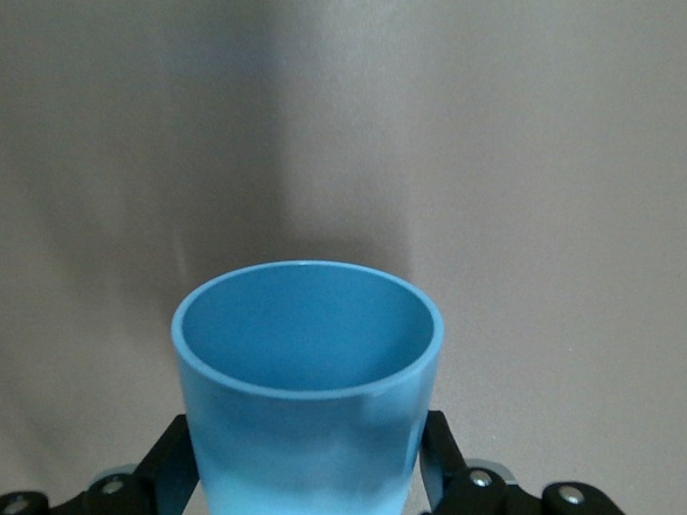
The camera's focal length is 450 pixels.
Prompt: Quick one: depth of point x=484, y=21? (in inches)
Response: Approx. 7.5 inches

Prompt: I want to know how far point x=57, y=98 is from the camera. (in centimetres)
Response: Approx. 17.9 centimetres

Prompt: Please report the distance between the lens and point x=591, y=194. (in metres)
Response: Approx. 0.199 metres

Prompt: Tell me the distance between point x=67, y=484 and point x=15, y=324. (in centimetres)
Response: Approx. 7.1 centimetres

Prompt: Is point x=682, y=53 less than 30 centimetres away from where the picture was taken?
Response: Yes

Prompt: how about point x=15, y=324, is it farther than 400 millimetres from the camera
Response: No

